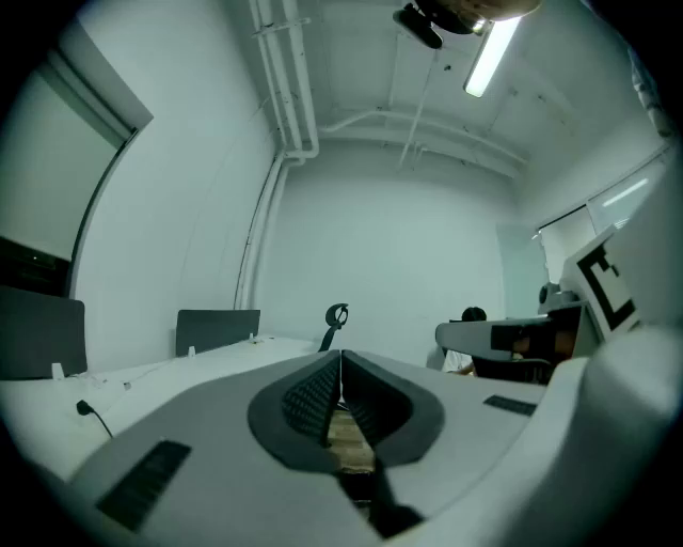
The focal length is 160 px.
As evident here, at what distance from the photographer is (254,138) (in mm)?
1084

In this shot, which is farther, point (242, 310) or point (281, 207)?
point (281, 207)

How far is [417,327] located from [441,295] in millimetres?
450

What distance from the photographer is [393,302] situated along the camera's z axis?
1.604m

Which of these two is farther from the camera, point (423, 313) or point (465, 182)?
point (465, 182)

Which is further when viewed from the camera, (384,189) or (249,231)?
(384,189)

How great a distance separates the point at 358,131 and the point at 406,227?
148.4 centimetres

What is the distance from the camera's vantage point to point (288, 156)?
157.4cm

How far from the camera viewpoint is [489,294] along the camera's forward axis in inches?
62.83

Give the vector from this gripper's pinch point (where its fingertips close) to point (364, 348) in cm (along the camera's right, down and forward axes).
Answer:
(21.8, 70.0, 140.2)

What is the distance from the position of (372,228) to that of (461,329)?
1.733 meters

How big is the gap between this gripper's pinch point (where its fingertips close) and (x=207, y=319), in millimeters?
1027

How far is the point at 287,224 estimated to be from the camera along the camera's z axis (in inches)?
67.91

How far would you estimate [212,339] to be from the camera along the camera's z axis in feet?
2.578

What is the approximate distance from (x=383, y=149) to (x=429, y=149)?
0.712 m

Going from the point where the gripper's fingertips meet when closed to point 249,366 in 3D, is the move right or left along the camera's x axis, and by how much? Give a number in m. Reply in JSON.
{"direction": "left", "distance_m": 0.496}

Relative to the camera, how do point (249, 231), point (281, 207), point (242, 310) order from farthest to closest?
point (281, 207) > point (249, 231) > point (242, 310)

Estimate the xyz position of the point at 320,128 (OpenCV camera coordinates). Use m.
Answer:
(-0.237, -1.632, 1.448)

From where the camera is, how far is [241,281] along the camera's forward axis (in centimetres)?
121.3

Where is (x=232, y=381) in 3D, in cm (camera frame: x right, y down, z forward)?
(-5.3, 5.3, 6.1)

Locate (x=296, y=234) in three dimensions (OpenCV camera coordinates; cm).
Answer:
(-50.0, -42.7, 170.5)

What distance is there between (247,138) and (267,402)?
5.545ft

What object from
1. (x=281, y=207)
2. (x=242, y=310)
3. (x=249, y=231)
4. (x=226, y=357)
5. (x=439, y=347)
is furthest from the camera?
(x=281, y=207)

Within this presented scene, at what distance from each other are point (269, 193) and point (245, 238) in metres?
0.536

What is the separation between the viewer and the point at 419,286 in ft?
5.377

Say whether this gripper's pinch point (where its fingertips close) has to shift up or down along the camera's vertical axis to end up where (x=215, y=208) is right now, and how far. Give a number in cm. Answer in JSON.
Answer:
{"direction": "up", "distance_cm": 48.8}

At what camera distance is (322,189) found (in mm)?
1849
